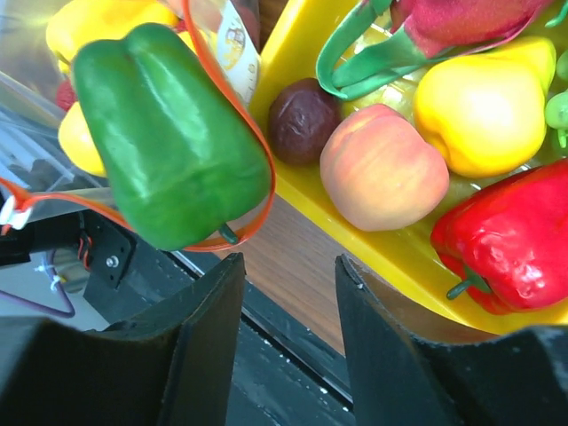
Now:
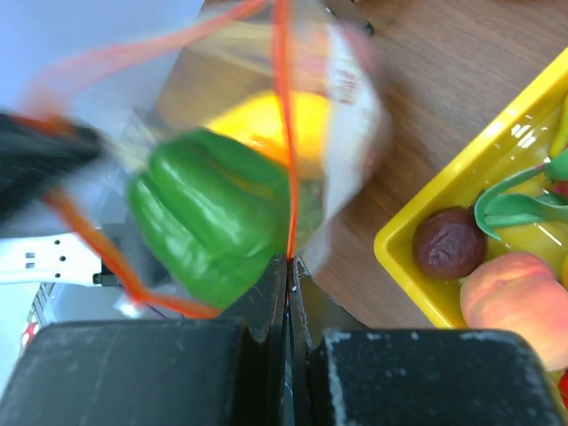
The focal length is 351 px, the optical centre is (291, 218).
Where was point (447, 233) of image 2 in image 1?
[291, 102]
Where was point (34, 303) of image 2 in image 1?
out of view
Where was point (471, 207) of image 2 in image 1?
[320, 77]
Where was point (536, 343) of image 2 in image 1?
[387, 186]
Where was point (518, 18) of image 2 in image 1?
out of view
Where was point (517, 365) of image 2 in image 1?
on the gripper
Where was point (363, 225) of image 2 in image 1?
hidden
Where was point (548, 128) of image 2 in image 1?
out of view
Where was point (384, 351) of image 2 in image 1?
on the gripper
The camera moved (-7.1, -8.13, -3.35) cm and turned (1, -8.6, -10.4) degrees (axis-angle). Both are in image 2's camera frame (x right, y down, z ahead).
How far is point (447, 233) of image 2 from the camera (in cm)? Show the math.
In image 1: (291, 102)
Lens distortion: small
With the camera's turn undone = (291, 102) rotated by (-1, 8.6, 10.4) degrees = (364, 114)
Shift in y = 114 - 233 = -119 px
Pixels from centre = 114 - 218 = -104 px
Depth = (focal length · move down - pixels from centre · move ahead) / shift = (351 · (-8.13) - (-104) · (-3.35)) / (-119) = (-2853.63 - 348.4) / (-119) = -3202.03 / (-119) = 26.9 cm
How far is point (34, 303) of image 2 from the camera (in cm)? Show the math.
In image 1: out of view, so can't triangulate
Depth ≈ 86.6 cm
